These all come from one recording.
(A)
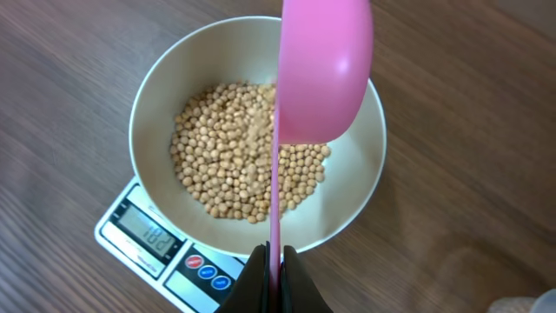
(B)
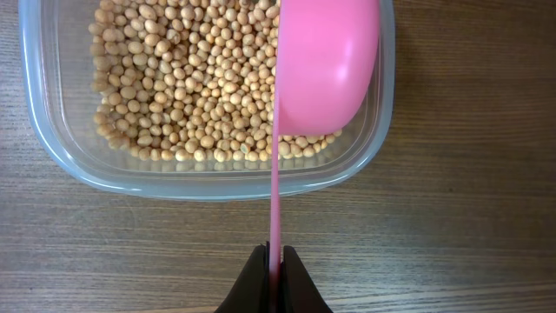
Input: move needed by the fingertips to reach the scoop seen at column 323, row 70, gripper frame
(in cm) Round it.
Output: Right by 2 cm; up by 6 cm; forward by 2 cm
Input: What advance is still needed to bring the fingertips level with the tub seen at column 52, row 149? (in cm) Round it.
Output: 3 cm
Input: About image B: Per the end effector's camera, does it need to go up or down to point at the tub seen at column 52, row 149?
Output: Up
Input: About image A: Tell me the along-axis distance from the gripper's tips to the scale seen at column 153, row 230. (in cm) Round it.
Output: 12 cm
